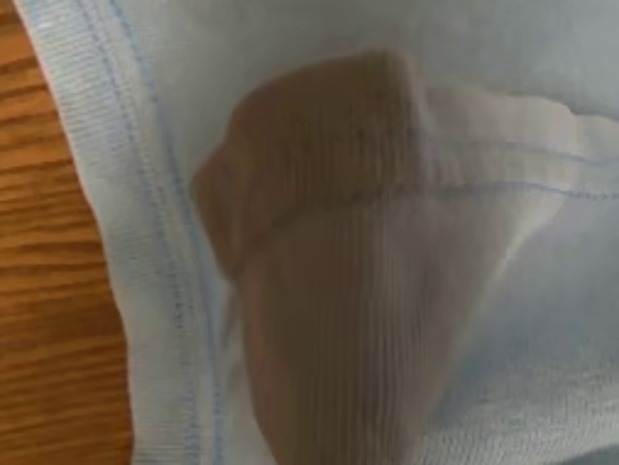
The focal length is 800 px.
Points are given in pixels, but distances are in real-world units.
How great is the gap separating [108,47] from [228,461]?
0.107 m

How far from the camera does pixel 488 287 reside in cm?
17.4

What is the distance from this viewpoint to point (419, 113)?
0.166 m

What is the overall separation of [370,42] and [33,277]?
3.93 inches

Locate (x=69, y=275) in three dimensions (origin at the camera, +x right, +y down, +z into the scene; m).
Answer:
(-0.058, 0.010, 0.197)

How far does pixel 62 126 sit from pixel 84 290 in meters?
0.040

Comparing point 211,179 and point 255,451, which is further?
point 255,451

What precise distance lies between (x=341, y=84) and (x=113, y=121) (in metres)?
0.053

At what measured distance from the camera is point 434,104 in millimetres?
167

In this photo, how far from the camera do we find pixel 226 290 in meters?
0.192

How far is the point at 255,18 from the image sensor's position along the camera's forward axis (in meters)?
0.172

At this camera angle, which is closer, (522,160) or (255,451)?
(522,160)

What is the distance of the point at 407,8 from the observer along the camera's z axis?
16.8 centimetres

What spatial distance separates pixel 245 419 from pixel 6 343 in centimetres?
6.3

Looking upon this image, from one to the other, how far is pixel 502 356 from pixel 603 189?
4.3cm

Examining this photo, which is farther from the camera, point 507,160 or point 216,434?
point 216,434

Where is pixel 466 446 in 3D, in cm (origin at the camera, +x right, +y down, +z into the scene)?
(3.5, 4.8, 17.7)

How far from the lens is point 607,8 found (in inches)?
6.41

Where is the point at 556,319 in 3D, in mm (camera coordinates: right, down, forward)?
(54, 19, 172)

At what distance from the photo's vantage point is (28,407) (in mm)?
210

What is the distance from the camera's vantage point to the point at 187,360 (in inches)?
7.85
